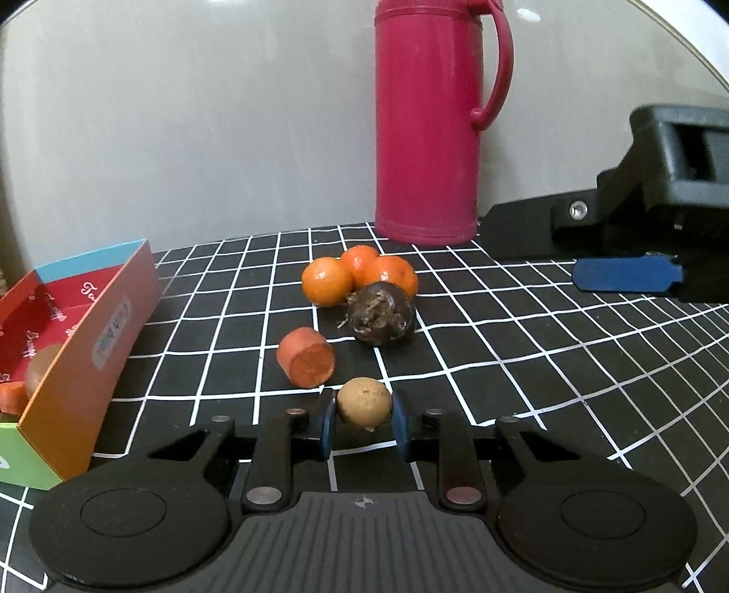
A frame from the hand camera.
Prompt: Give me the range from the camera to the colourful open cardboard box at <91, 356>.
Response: 6.4 in or so.

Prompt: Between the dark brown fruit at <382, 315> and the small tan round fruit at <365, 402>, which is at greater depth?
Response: The dark brown fruit, it's more distant.

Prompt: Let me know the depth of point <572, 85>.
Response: 15.7 in from the camera.

